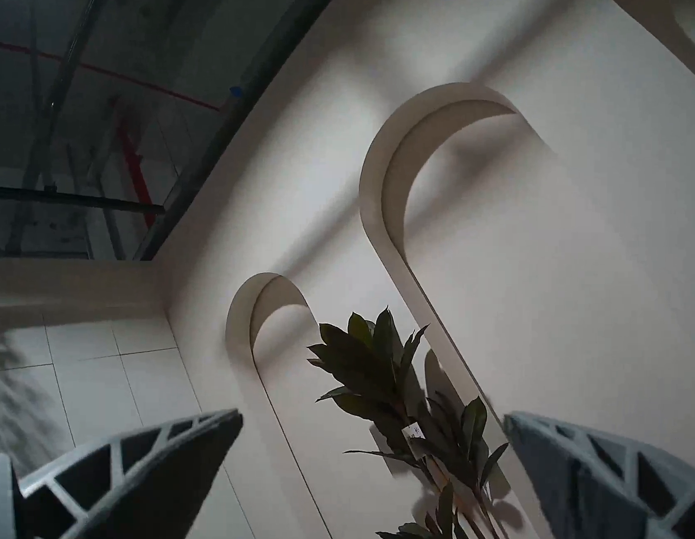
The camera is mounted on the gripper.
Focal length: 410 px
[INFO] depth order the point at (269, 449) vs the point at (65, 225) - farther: the point at (65, 225)
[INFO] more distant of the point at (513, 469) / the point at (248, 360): the point at (248, 360)
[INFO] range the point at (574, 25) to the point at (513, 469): 1.7m
